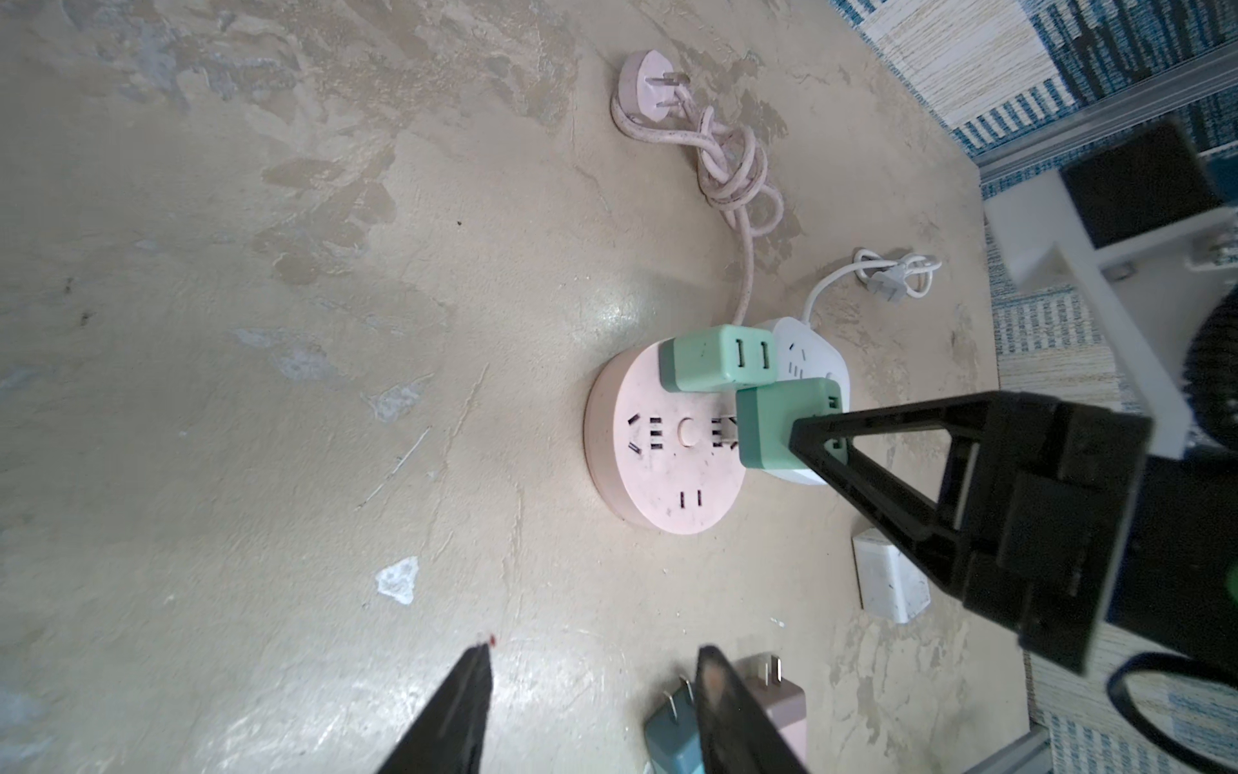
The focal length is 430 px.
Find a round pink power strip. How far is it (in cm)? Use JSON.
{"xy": [659, 439], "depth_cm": 22.7}
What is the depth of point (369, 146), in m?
0.20
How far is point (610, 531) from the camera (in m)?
0.24
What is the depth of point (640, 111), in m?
0.26
